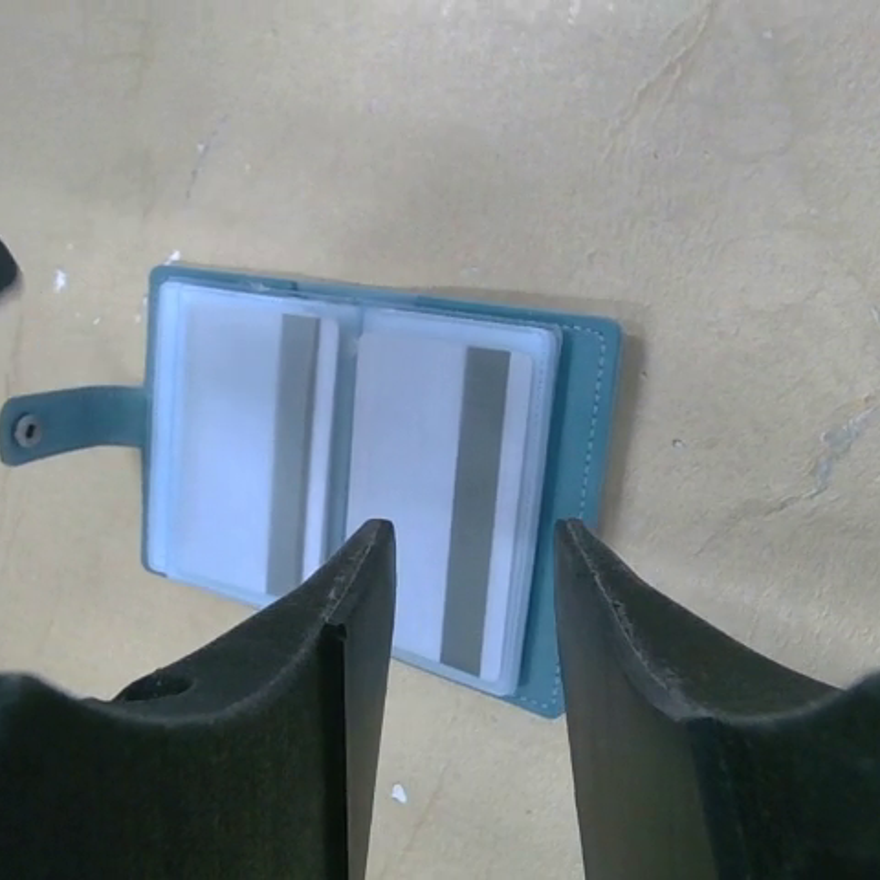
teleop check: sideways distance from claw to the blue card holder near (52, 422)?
left by 5.0 inches

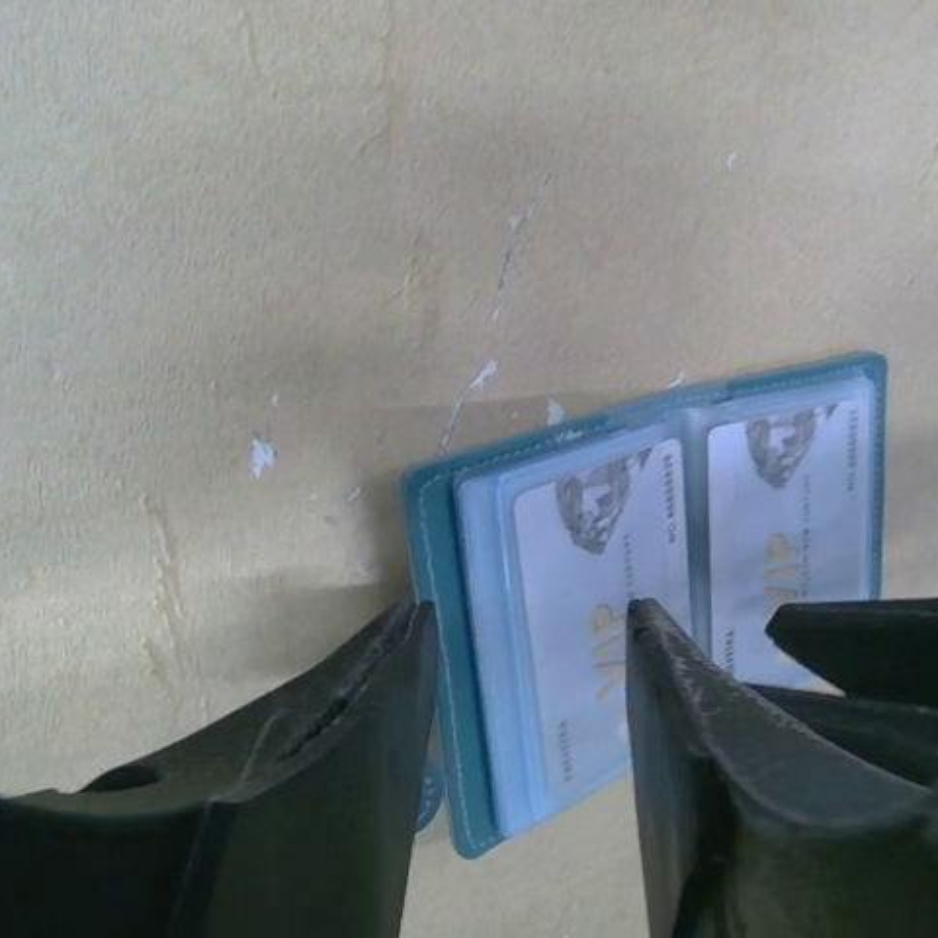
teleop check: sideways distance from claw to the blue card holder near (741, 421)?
right by 2.1 inches

